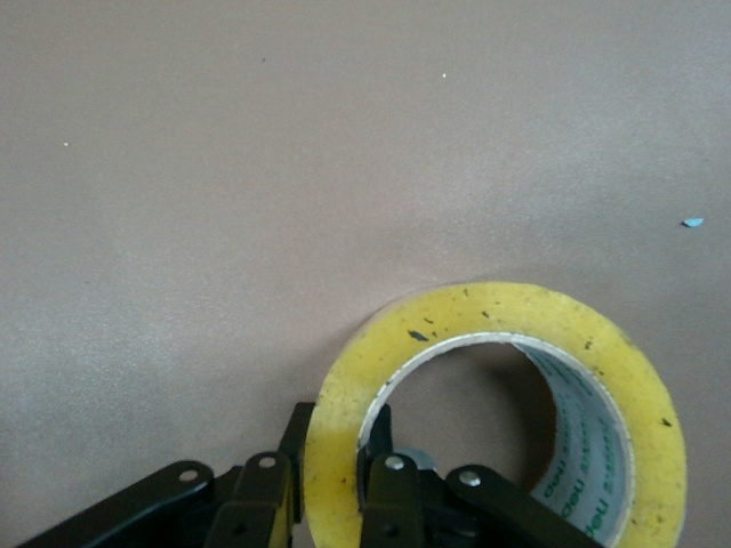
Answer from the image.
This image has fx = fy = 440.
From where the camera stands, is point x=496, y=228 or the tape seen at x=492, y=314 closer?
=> the tape seen at x=492, y=314
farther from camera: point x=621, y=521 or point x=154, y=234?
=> point x=154, y=234
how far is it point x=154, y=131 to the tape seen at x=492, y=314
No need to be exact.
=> 147 mm
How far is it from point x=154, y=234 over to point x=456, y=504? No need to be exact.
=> 144 mm
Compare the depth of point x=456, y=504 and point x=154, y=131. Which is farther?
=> point x=154, y=131
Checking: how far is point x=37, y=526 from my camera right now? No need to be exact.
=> 168 mm
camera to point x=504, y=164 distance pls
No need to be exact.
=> 178 mm
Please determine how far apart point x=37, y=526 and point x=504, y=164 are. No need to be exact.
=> 229 mm
